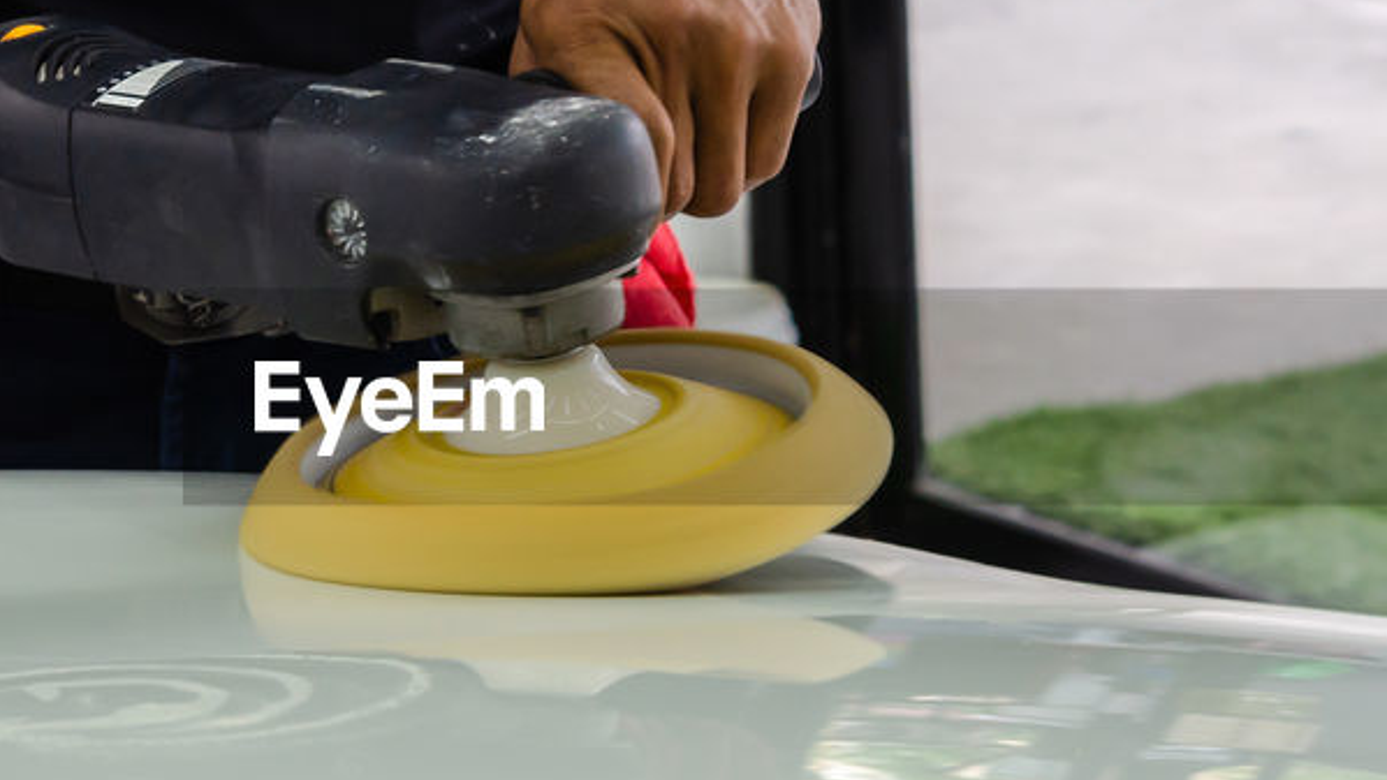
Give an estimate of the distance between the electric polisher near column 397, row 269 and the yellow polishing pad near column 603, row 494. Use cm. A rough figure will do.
10 centimetres
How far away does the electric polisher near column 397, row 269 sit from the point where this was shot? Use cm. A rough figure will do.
108 centimetres
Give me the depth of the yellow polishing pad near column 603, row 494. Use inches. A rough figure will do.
45 inches
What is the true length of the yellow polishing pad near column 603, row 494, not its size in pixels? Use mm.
184 millimetres
